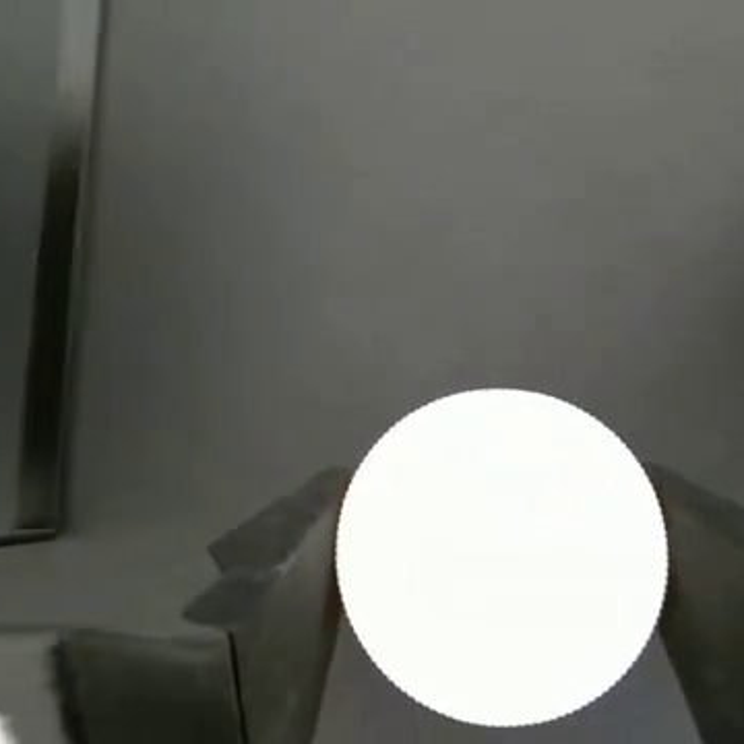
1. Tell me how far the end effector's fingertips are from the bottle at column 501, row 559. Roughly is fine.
1 in
